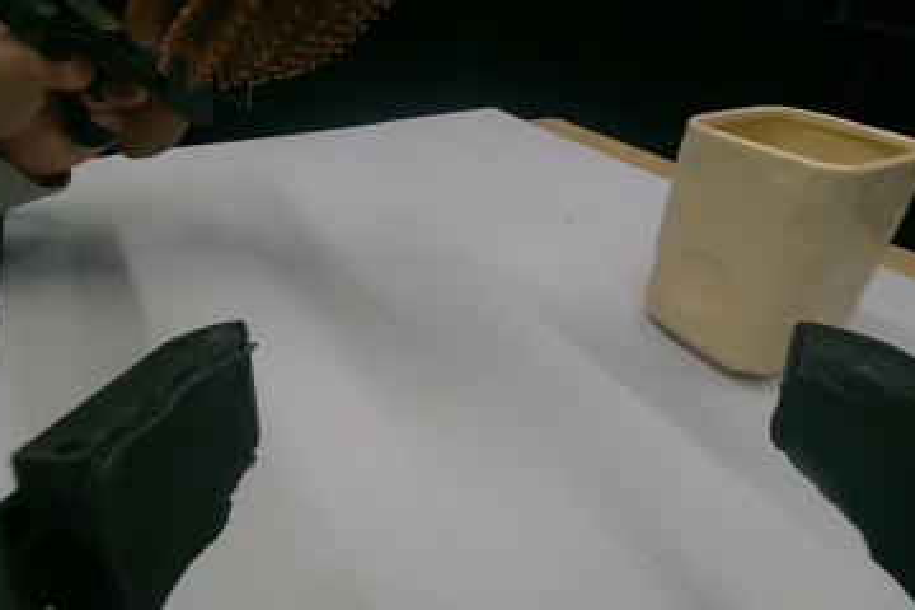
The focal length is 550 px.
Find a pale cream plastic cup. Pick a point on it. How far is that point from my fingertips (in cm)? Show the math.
Where the fingertips would meet: at (510, 336), depth ~ 11.2 cm
Pale cream plastic cup: at (794, 179), depth ~ 21.5 cm
Ahead = object depth - fingertip depth = 21.5 - 11.2 = 10.3 cm
Right of the fingertips ~ 11.9 cm
Down from the fingertips ~ -5.6 cm
Straight-line distance = sqrt(ahead**2 + right**2 + down**2) = sqrt(10.3**2 + 11.9**2 + (-5.6)**2) = 16.7 cm
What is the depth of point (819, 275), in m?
0.236
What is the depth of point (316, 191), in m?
0.449
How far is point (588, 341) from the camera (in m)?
0.295
